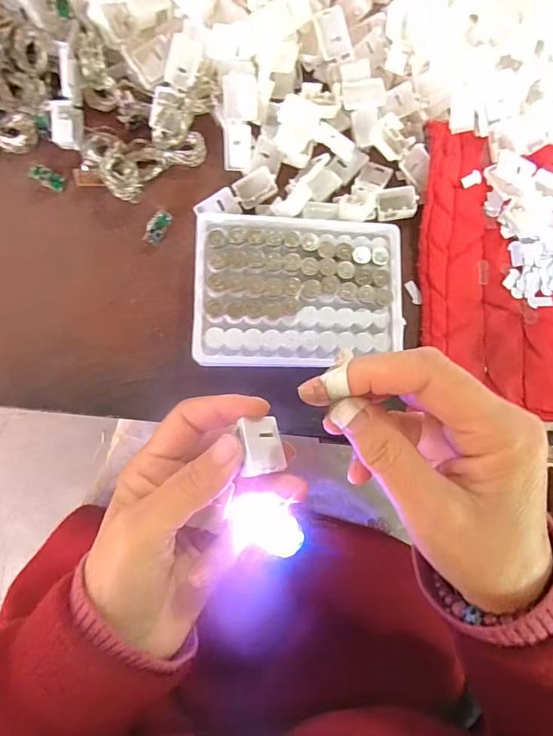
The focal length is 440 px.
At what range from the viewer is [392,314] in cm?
28.5

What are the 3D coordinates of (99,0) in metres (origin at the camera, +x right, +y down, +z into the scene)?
(-0.109, -0.228, 0.274)

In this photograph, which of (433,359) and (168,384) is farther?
(168,384)

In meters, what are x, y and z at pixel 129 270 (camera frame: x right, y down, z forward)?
(-0.098, -0.065, 0.294)

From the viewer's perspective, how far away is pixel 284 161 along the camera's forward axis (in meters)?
0.305

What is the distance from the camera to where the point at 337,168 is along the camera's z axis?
313mm

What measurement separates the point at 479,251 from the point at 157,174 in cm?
22.9

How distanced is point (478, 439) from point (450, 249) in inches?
7.41

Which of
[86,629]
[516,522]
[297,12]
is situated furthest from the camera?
[297,12]

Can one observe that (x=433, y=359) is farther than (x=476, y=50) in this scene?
No

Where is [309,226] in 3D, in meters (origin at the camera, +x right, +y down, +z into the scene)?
(0.021, -0.092, 0.286)

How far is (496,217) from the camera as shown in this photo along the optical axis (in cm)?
31.4

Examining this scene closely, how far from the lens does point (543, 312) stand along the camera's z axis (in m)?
0.312

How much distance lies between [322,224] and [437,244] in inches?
3.34

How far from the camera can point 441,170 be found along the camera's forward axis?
299 mm

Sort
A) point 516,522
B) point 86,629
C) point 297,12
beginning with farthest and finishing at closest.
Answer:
1. point 297,12
2. point 86,629
3. point 516,522

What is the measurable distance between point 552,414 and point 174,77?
334 mm

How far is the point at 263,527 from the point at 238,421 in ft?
0.198

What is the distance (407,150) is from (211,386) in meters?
0.209

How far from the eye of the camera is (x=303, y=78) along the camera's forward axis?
322 mm

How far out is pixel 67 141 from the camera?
28.4cm

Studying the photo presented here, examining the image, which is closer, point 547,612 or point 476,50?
point 547,612

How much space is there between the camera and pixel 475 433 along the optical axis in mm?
163
